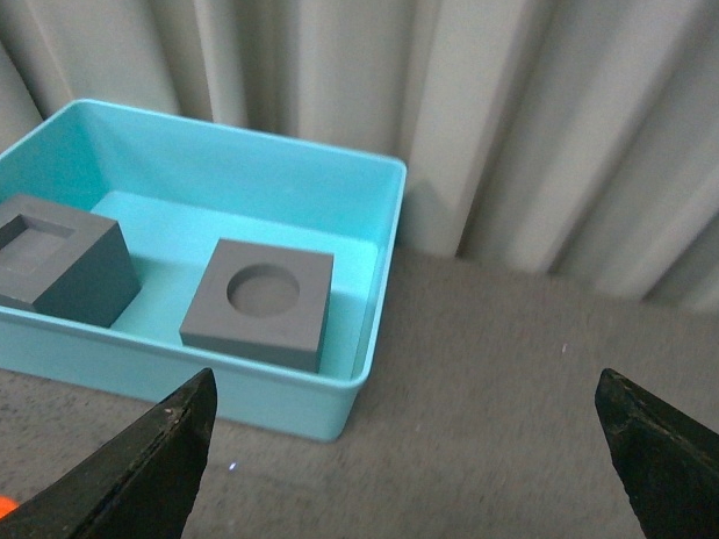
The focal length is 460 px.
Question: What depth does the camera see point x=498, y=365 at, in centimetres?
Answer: Looks like 40.0cm.

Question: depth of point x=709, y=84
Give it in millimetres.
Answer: Its depth is about 369mm.

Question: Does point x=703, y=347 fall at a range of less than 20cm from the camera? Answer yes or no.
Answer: no

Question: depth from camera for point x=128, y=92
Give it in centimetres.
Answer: 42.8cm from the camera.

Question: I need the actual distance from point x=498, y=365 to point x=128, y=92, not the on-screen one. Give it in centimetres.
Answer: They're about 41.8cm apart.

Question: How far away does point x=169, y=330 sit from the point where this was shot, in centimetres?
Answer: Around 38.4cm.

